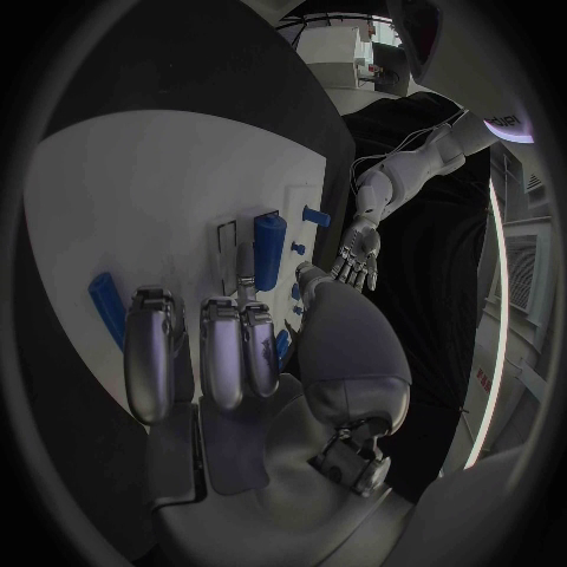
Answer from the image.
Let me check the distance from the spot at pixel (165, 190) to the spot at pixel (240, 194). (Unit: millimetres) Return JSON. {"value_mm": 65}
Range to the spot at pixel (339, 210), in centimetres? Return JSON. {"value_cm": 50.6}
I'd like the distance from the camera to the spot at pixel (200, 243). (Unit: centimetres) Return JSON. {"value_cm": 10.9}
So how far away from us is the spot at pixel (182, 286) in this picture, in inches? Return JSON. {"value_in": 4.2}
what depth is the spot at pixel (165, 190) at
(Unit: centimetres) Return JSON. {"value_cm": 7.5}
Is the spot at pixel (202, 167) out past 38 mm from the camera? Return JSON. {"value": true}
